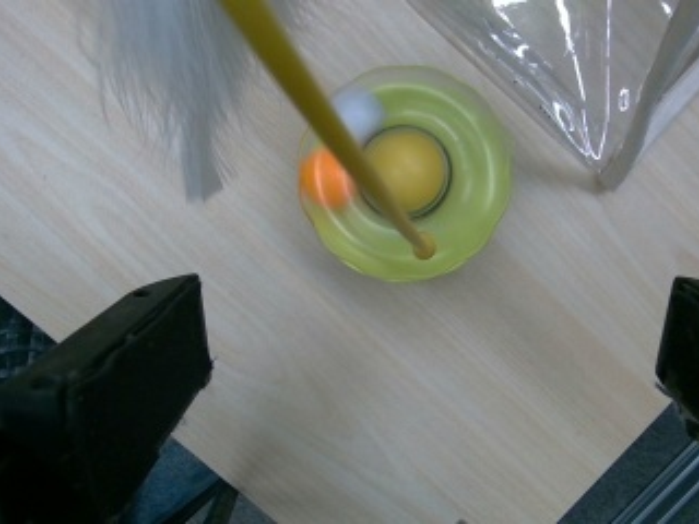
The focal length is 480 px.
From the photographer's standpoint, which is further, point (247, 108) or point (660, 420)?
point (660, 420)

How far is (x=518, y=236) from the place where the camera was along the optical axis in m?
0.24

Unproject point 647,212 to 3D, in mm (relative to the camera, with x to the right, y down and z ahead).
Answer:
(158, -26, 239)

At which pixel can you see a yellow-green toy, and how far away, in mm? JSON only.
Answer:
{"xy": [409, 173], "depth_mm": 177}

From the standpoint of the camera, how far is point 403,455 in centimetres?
25.2

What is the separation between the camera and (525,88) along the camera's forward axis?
23.4 cm

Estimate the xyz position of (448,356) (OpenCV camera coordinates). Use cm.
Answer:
(5.3, 5.0, 24.7)

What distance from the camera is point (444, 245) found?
0.18 m

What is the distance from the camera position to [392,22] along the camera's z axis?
232 millimetres

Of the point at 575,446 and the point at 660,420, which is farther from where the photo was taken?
the point at 660,420

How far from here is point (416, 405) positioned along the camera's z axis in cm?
25.0

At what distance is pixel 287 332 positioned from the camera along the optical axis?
24.7cm

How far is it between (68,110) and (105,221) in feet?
0.18

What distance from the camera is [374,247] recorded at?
0.19 metres

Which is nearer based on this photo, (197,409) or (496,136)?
(496,136)

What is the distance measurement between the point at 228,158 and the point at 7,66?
0.360 ft

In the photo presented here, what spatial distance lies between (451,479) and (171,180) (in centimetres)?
21.3

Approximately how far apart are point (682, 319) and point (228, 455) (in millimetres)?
233
